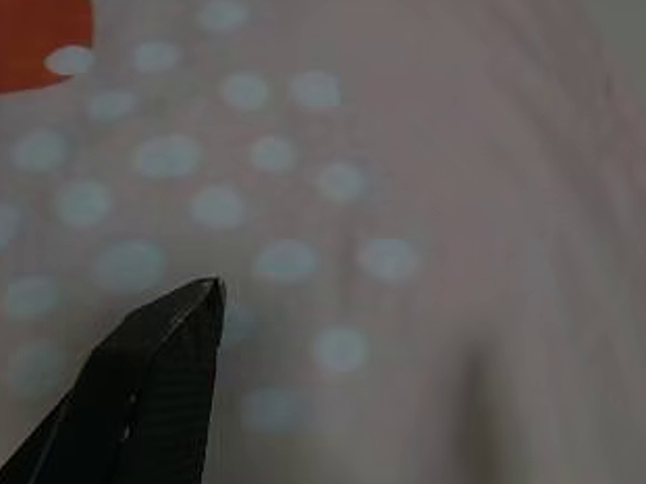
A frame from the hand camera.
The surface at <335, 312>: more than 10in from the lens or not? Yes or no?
no
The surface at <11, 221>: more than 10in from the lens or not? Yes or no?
no
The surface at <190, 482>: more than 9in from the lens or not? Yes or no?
no
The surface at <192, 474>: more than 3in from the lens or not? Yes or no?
yes
